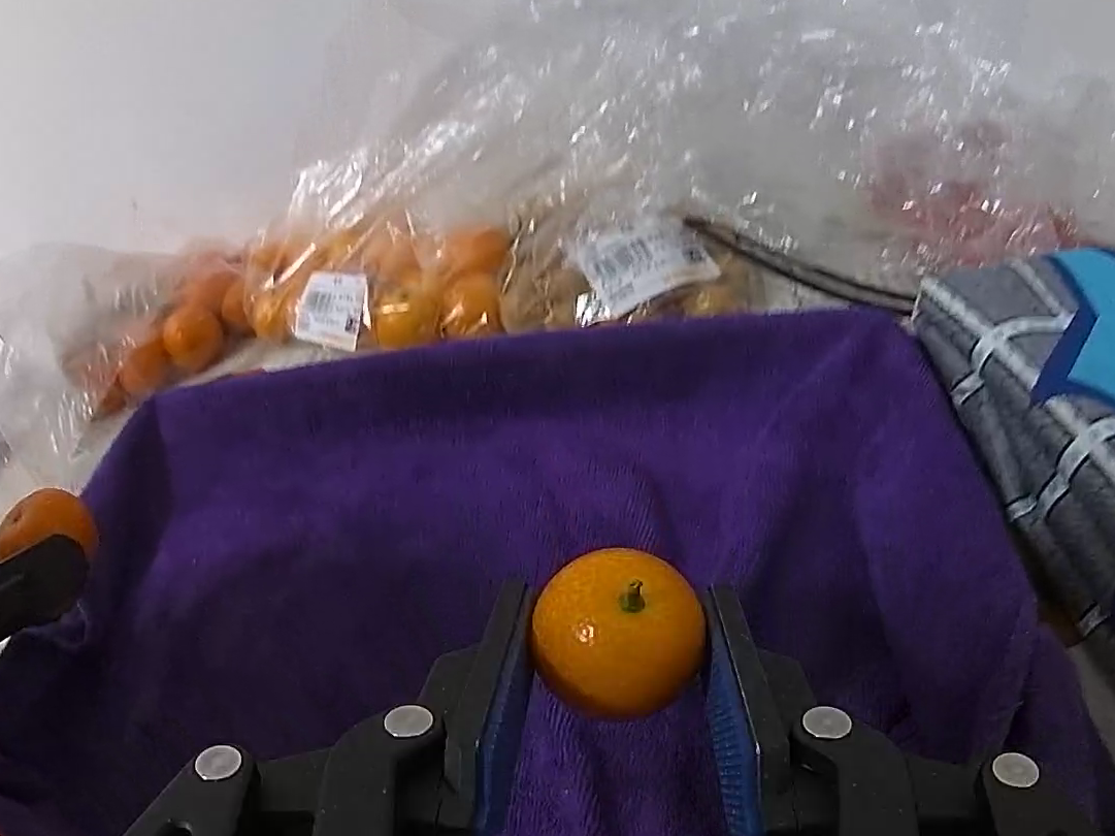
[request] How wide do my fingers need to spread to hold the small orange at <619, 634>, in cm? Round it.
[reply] 3 centimetres
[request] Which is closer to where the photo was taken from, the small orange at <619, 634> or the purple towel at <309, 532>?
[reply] the small orange
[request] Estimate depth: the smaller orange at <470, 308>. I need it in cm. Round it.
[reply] 28 centimetres
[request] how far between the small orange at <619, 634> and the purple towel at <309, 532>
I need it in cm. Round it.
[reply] 16 centimetres
